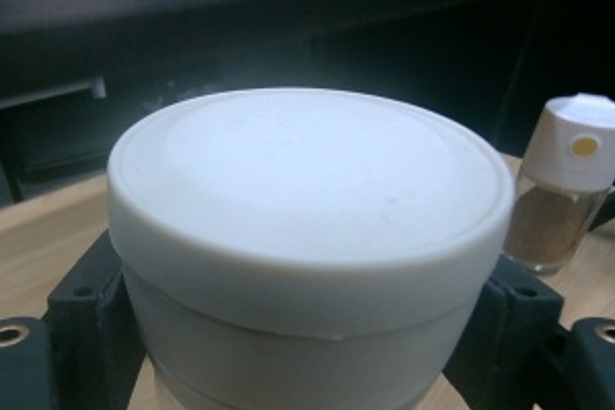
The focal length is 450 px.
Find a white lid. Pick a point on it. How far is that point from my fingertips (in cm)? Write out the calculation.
Where the fingertips would meet: pixel (285, 277), depth ≈ 11.4 cm
White lid: pixel (311, 202), depth ≈ 6.4 cm
Forward = object depth − fingertip depth = 6.4 − 11.4 = -5.0 cm
Right of the fingertips ≈ 0.0 cm
Down from the fingertips ≈ -1.4 cm
Straight-line distance = √(forward² + right² + down²) = √((-5.0)² + 0.0² + (-1.4)²) = 5.2 cm
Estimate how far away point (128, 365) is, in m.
0.086
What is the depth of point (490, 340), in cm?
7.9
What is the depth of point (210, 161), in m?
0.072
